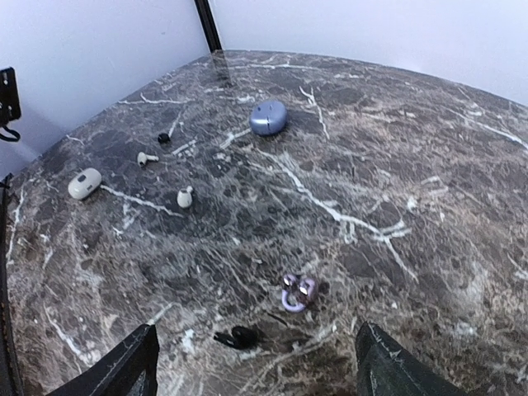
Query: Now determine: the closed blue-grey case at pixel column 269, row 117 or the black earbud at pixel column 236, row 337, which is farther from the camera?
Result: closed blue-grey case
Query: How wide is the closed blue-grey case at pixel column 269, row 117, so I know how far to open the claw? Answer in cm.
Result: 4.5
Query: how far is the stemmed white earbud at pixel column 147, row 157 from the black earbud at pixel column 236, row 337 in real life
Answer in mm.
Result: 288
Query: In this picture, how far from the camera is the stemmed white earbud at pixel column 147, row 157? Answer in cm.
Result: 37.5
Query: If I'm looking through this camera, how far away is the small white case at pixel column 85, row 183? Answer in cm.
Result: 34.2
